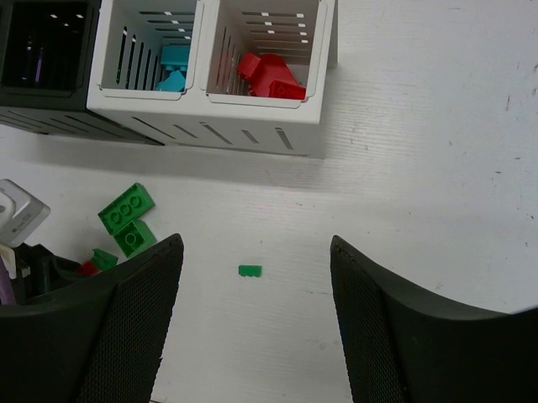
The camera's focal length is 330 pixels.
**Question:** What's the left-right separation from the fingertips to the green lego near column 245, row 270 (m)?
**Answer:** left by 0.020 meters

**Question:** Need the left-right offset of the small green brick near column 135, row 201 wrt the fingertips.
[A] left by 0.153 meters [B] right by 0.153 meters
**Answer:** A

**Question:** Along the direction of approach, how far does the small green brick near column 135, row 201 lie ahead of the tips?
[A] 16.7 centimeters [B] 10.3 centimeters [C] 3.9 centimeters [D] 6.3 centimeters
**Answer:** A

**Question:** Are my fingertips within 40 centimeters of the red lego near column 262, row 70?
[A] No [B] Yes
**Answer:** B

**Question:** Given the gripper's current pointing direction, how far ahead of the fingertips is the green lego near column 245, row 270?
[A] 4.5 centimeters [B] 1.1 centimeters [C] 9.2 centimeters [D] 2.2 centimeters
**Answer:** C

